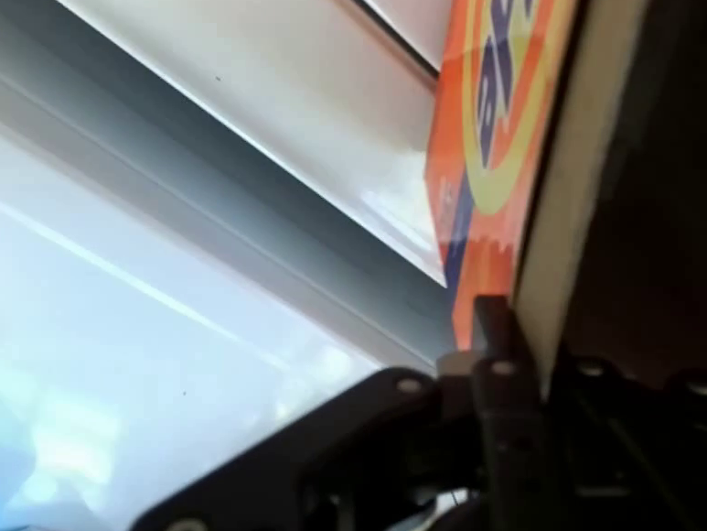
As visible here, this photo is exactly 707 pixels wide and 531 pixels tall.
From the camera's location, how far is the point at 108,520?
504 millimetres

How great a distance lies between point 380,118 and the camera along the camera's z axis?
331 millimetres

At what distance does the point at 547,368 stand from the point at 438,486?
31 millimetres

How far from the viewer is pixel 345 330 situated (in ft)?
1.414

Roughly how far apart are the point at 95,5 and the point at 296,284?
0.195 metres

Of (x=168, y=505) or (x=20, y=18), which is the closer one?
(x=168, y=505)

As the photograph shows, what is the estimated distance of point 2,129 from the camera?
31.8cm

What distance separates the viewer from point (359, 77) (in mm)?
318

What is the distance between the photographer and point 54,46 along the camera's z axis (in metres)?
0.366

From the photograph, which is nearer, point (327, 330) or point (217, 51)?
point (217, 51)

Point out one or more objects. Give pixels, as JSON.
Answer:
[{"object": "Tide box", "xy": [497, 118]}]

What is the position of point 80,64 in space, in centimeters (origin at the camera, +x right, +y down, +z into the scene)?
(-15.1, -11.1, 37.8)

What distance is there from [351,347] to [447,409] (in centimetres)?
30.8

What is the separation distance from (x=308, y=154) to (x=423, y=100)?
63 mm

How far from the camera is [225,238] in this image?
39.4 centimetres

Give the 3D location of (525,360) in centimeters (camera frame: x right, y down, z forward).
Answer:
(3.4, 1.9, 13.2)

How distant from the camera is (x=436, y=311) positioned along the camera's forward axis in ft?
1.803

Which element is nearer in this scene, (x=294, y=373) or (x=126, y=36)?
(x=126, y=36)
